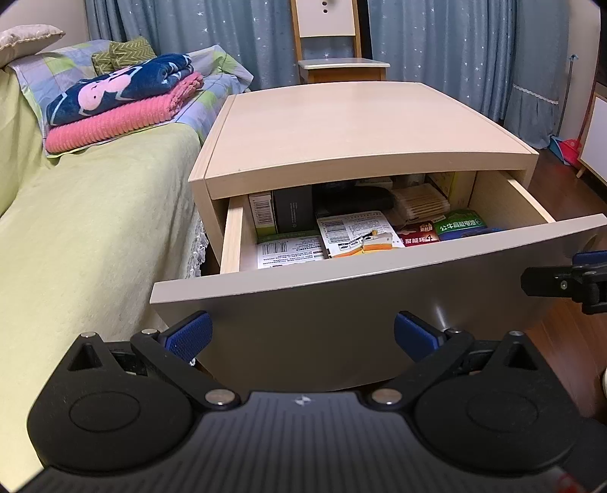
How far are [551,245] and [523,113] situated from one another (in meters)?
1.977

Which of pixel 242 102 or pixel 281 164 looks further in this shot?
pixel 242 102

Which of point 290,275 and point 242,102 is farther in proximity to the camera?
point 242,102

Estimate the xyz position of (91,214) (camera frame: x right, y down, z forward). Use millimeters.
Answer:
(-305, -40, 313)

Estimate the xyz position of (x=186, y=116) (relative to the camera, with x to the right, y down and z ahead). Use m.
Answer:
(-0.326, -0.342, 0.665)

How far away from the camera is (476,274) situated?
0.429ft

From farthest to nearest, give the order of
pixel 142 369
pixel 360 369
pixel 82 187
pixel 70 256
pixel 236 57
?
pixel 236 57 → pixel 82 187 → pixel 70 256 → pixel 360 369 → pixel 142 369

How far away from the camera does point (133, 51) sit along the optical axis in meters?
0.816

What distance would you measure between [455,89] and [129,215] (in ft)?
6.473

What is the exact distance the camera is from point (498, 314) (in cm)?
16.1

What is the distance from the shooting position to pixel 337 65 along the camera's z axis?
1.053 metres

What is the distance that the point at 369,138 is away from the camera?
0.787 feet

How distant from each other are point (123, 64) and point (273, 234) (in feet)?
3.664

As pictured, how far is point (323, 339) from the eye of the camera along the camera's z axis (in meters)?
0.142

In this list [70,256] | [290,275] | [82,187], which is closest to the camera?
[290,275]

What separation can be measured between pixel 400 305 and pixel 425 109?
0.946 ft

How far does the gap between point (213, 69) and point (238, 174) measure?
139.9 centimetres

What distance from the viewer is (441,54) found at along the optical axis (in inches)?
54.49

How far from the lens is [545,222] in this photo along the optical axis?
19.0 cm

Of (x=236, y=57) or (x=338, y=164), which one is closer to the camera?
(x=338, y=164)

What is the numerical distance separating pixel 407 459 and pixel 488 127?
1.151 ft

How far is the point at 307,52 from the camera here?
1411mm

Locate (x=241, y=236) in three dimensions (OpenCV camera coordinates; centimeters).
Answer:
(-4.8, -0.5, 20.5)
